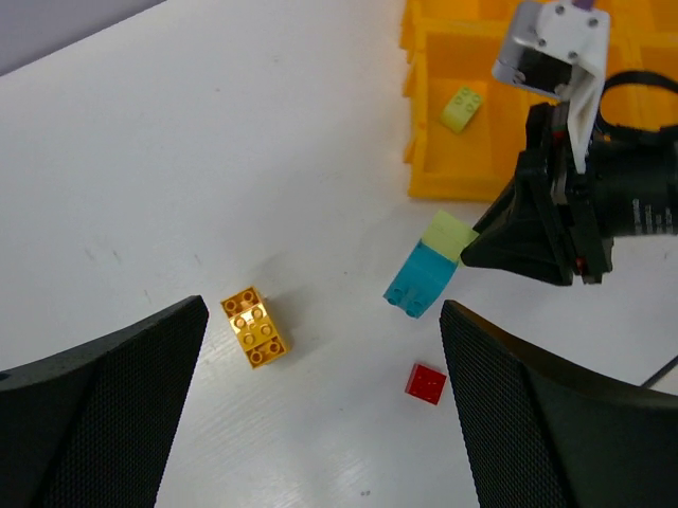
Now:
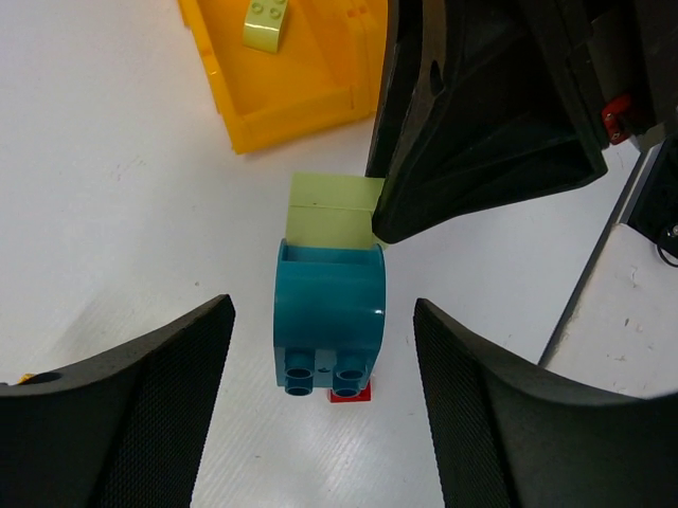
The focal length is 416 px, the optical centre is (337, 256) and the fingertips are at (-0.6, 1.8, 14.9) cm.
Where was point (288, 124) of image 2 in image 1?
[453, 189]
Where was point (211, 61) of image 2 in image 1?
[422, 133]
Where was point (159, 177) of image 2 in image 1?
[347, 190]
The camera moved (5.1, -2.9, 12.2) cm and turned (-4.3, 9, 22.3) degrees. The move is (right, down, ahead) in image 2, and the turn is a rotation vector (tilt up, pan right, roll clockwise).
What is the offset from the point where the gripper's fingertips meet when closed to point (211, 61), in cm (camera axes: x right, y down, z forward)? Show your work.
Match in image 1: (422, 133)
Lens distortion: small
Corrected for the turn = (422, 133) rotated by (4.3, -9, -22.3) degrees = (299, 89)
Shift in x = 299 − 211 = 88 px
Pixels from centre = 299 − 337 = -38 px
Depth = (focal length × move right − pixels from centre × move ahead) ÷ shift = (416 × 5.1 − (-38) × 12.2) ÷ 88 = (2121.6 − (-463.6)) ÷ 88 = 2585.2 ÷ 88 = 29.4 cm
Right of the camera ≈ -9.0 cm
Down from the camera ≈ -13.9 cm
From the fingertips = (right, down, depth) − fingertips = (-9.0, -13.9, 29.4) − (-0.6, 1.8, 14.9) = (-8.4, -15.7, 14.5) cm
Between the fingers? no
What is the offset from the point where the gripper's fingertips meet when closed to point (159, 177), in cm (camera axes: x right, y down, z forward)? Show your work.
Match in image 1: (347, 190)
Lens distortion: small
Corrected for the turn = (347, 190) rotated by (4.3, -9, -22.3) degrees = (250, 171)
Shift in x = 250 − 159 = 91 px
Pixels from centre = 250 − 337 = -87 px
Depth = (focal length × move right − pixels from centre × move ahead) ÷ shift = (416 × 5.1 − (-87) × 12.2) ÷ 91 = (2121.6 − (-1061.4)) ÷ 91 = 3183 ÷ 91 = 35.0 cm
Right of the camera ≈ -15.1 cm
Down from the camera ≈ -6.7 cm
From the fingertips = (right, down, depth) − fingertips = (-15.1, -6.7, 35.0) − (-0.6, 1.8, 14.9) = (-14.5, -8.5, 20.1) cm
Between the fingers? no
